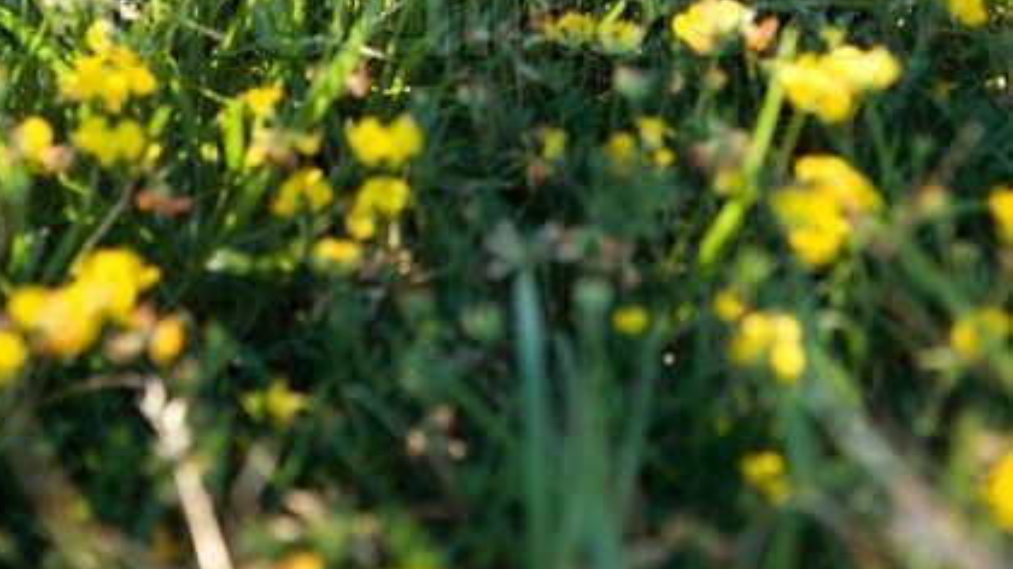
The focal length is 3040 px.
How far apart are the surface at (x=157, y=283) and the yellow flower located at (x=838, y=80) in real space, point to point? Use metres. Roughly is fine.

0.20 m.

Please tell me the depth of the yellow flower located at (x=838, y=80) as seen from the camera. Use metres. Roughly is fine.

0.83 m.

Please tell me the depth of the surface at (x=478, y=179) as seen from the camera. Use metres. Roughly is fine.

0.88 m.

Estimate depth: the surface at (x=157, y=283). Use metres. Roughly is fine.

0.86 m.

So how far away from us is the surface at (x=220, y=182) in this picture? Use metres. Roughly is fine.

0.88 m.

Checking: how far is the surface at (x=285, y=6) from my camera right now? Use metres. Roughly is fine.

0.92 m.

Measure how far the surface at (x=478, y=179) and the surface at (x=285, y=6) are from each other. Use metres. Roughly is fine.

0.08 m.

